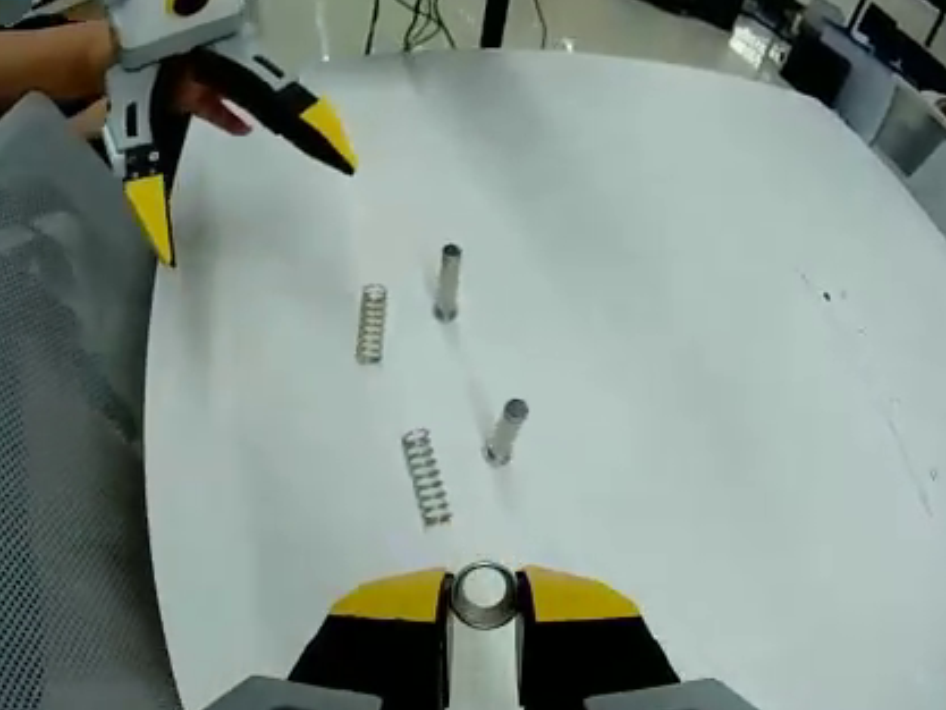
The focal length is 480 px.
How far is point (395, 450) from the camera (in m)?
0.26
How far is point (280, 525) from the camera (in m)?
0.23
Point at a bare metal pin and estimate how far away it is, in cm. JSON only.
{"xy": [502, 438], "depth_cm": 23.7}
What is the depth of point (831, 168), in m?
0.56
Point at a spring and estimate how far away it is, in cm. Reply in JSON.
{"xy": [420, 461], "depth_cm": 25.7}
